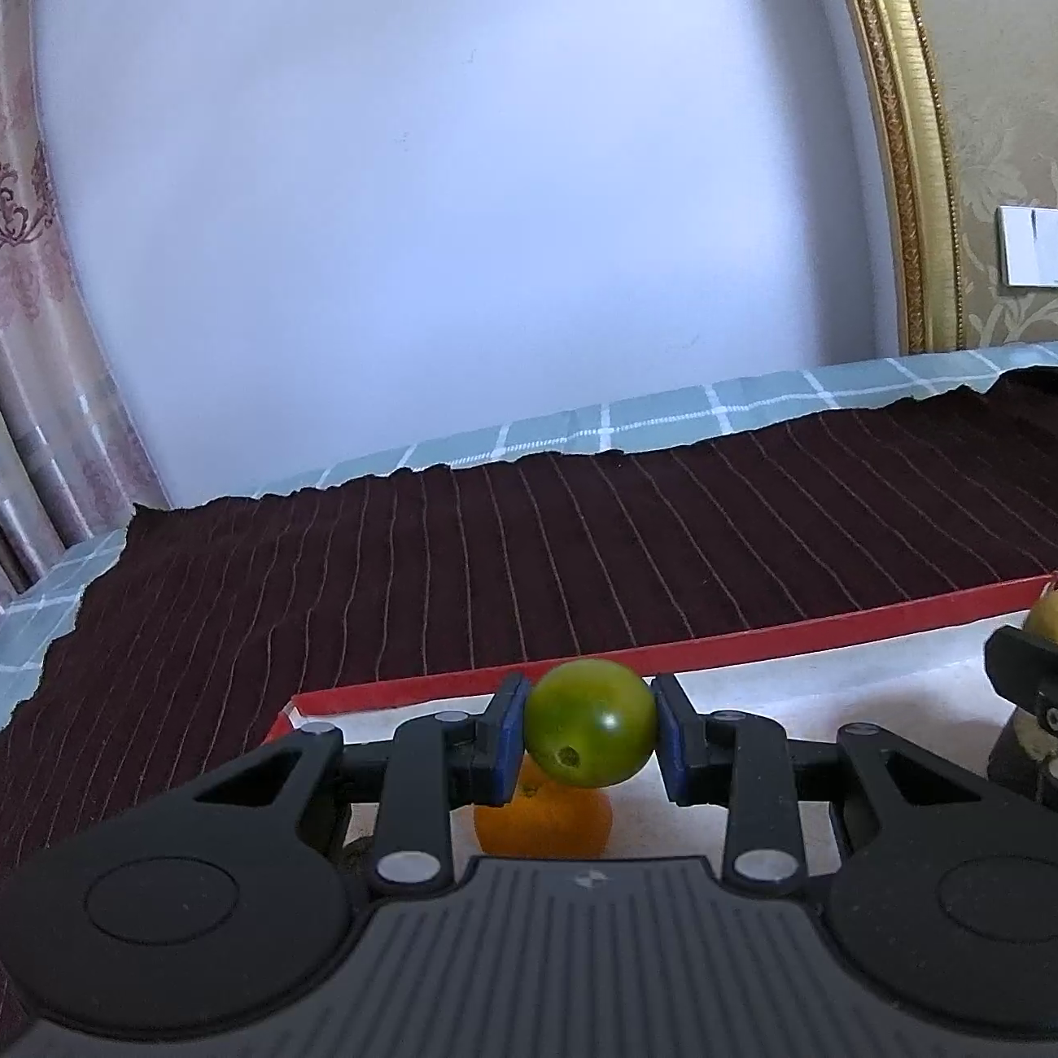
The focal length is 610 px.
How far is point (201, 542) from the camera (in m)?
0.464
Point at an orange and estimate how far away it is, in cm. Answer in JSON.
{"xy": [552, 820], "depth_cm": 16.3}
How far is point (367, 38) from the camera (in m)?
0.521
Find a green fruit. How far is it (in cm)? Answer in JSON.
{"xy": [588, 714], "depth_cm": 12.4}
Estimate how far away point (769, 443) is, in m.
0.386
